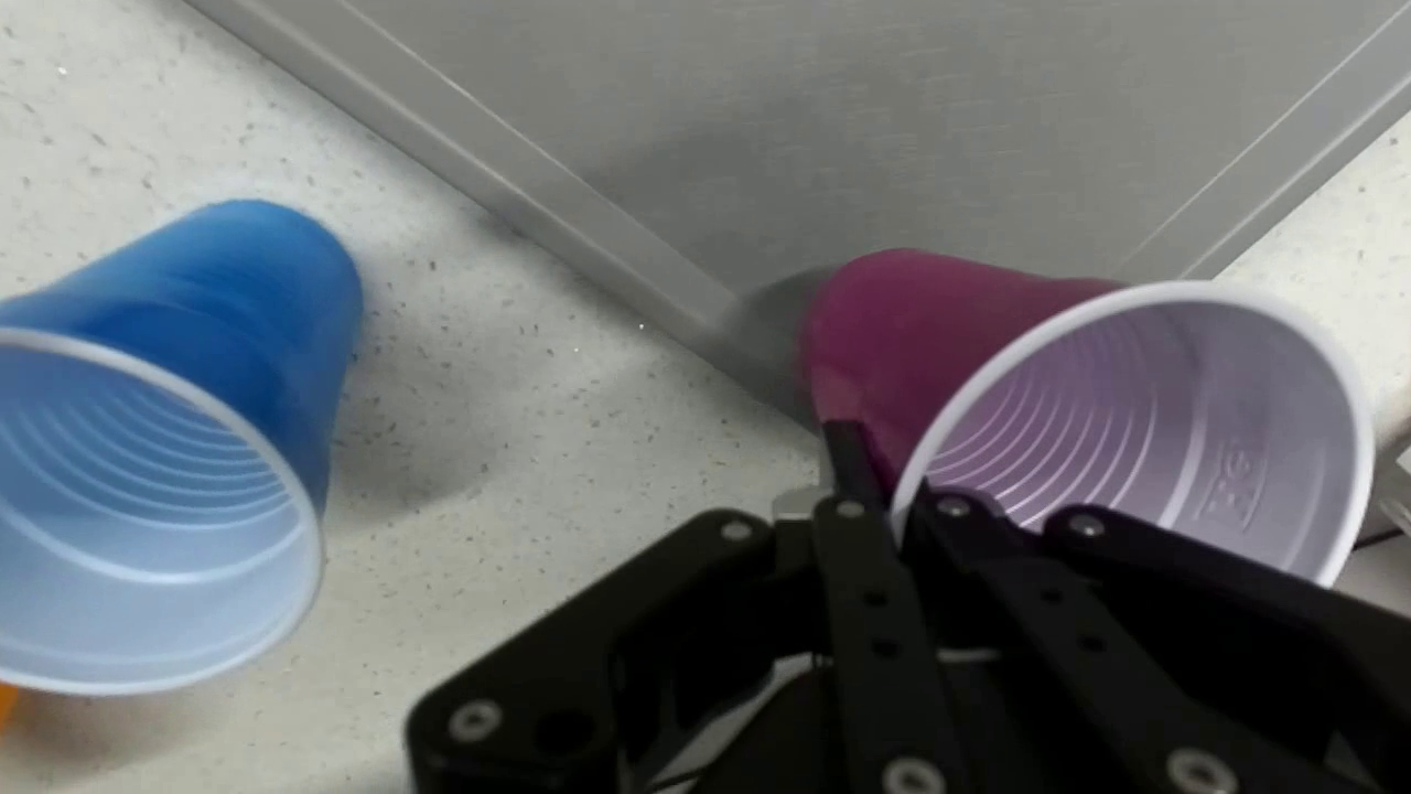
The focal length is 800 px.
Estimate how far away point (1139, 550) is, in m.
0.115
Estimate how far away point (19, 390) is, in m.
0.186
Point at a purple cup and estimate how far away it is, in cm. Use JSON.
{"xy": [1079, 407], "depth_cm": 19.8}
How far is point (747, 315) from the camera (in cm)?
27.8
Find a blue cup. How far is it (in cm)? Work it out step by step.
Location: (167, 440)
Edge pixels: (181, 218), (181, 686)
Span in the image = 686 - 218 = 468 px
Physical span ~ 12.0 cm
Distance = focal length * physical span / span in the image = 800 * 12.0 / 468 = 20.5 cm
